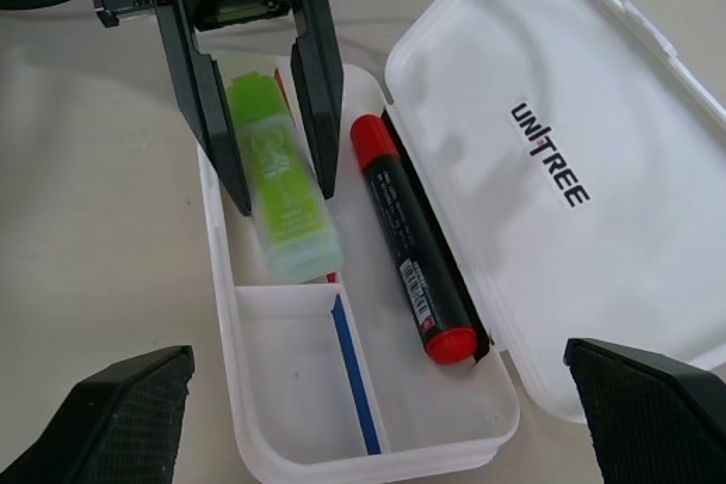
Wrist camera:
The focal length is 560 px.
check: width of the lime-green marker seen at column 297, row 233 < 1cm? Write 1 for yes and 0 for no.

0

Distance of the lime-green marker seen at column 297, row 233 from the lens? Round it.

8in.

